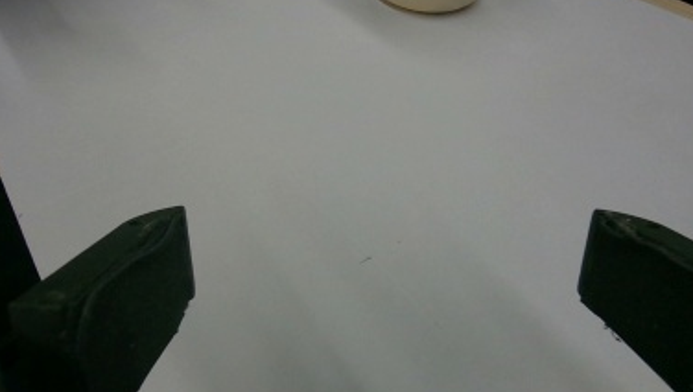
Operator: How far from the camera would you say the spot at [312, 345] is, in millimetres? Just the number.
Robot: 165
Operator: Okay, the spot at [614, 126] versus the spot at [588, 30]: which one's closer to the camera?
Robot: spot at [614, 126]
Operator: What's the distance to the spot at [529, 161] from the camera position, in millimetres? Just the number.
Robot: 235
Operator: Guess how far the spot at [203, 308] is from the lens. I need it in millimetres. Just the number.
Robot: 173
Operator: Find the distance between the spot at [623, 166] and the camera. I need it in millimetres. Just the number.
Robot: 235
Operator: Is the spot at [677, 138] nearer than 600 mm to the camera or not? Reply YES or NO.
Robot: YES
Operator: Taking depth into account, what's the distance between the spot at [623, 166] and the spot at [529, 161], in millimetres? Just the number.
Robot: 57
